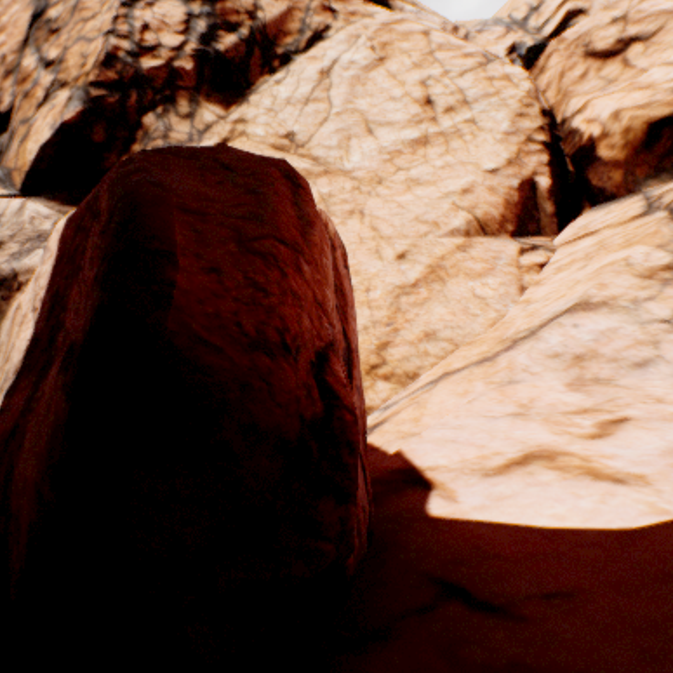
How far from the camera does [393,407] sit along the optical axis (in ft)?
30.0

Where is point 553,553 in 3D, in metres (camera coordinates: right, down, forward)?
(1.49, 1.51, 4.09)

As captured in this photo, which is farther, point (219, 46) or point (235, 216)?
point (219, 46)

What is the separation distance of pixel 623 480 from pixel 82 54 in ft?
60.5

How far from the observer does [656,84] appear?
14.8 metres

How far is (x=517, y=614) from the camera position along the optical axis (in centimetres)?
356

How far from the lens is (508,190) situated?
48.5 ft

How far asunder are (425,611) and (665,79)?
1585 cm

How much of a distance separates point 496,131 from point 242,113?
776 cm

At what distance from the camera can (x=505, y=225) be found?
1423 centimetres

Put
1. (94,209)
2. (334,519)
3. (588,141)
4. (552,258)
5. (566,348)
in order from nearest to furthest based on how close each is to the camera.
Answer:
(334,519) → (94,209) → (566,348) → (552,258) → (588,141)

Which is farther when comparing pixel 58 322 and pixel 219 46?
pixel 219 46

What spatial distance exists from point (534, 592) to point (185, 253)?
3.04m

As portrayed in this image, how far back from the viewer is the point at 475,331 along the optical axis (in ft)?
35.9

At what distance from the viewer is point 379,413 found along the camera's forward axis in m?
9.43

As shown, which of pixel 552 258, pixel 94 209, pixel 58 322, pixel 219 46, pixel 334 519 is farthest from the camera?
pixel 219 46

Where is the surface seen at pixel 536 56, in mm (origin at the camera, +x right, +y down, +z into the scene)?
(7699, -10932, 22066)

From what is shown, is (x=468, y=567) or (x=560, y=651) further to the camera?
(x=468, y=567)

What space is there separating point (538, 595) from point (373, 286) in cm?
851

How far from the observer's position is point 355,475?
294cm

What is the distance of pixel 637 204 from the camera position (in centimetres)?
1308

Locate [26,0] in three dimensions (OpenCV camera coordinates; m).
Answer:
(-11.57, -12.55, 19.38)

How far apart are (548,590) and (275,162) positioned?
3417 mm
